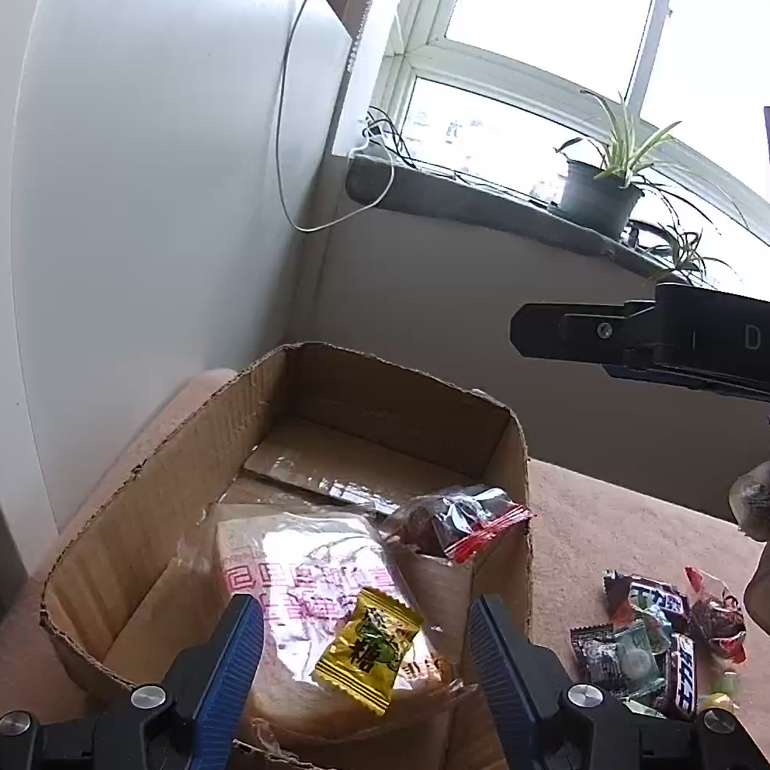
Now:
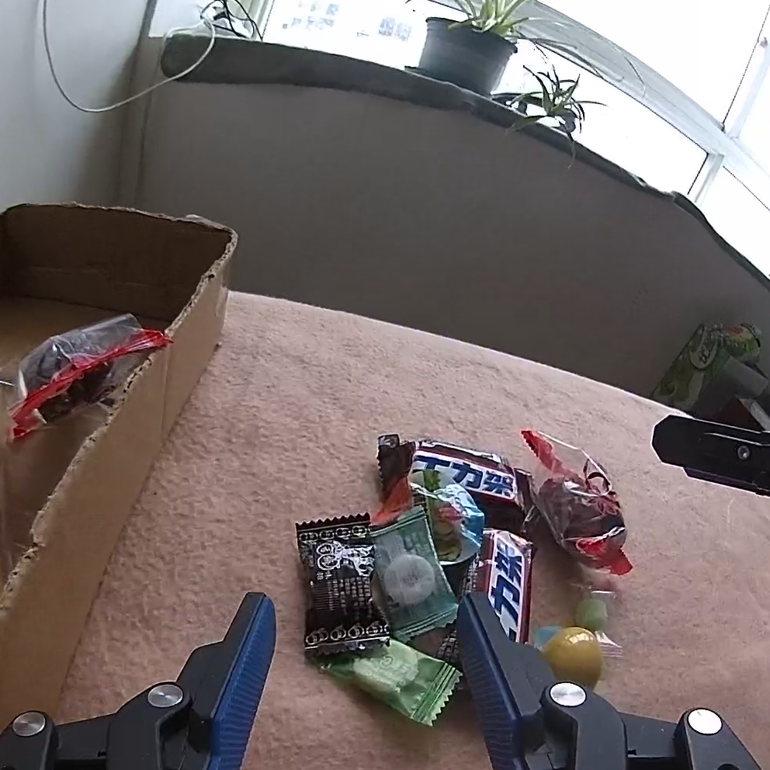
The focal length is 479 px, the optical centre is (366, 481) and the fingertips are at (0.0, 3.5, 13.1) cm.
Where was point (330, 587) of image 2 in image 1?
[598, 668]
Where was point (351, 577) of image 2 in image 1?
[609, 662]
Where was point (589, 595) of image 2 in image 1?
[722, 676]
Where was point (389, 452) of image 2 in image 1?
[613, 582]
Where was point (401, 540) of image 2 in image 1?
[631, 640]
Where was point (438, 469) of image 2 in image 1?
[645, 595]
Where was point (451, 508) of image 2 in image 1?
[655, 620]
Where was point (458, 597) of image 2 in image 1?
[662, 674]
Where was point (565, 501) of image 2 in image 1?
[710, 615]
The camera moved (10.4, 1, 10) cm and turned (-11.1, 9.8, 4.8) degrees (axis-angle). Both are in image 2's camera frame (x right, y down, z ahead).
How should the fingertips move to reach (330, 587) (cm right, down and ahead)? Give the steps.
In image 1: (598, 668)
Lens distortion: too large to triangulate
Depth ~ 16.0 cm
Right of the camera = (x - centre x) * depth / focal length = (330 - 366) * 16.0 / 479 = -1.2 cm
Down from the camera = (y - centre y) * depth / focal length = (587 - 481) * 16.0 / 479 = 3.5 cm
From the fingertips = (right, down, depth) - fingertips = (-1.2, 3.5, 16.0) - (0.0, 3.5, 13.1) = (-1.2, 0.0, 2.9) cm
Between the fingers? no
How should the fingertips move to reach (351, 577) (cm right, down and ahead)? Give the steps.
In image 1: (609, 662)
Lens distortion: too large to triangulate
Depth ~ 16.3 cm
Right of the camera = (x - centre x) * depth / focal length = (351 - 366) * 16.3 / 479 = -0.5 cm
Down from the camera = (y - centre y) * depth / focal length = (577 - 481) * 16.3 / 479 = 3.3 cm
From the fingertips = (right, down, depth) - fingertips = (-0.5, 3.3, 16.3) - (0.0, 3.5, 13.1) = (-0.5, -0.2, 3.2) cm
Between the fingers? no
